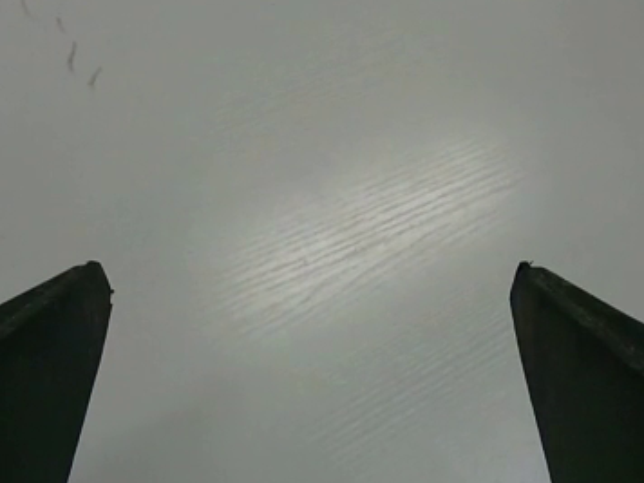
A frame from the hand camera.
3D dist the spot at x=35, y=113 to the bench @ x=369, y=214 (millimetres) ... 199
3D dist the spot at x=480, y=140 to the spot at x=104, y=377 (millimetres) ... 266
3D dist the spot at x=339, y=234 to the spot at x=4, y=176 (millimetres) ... 188
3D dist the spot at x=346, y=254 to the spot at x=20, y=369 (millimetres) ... 314
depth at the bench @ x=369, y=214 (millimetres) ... 428
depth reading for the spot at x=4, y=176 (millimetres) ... 384
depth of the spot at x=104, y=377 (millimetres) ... 381
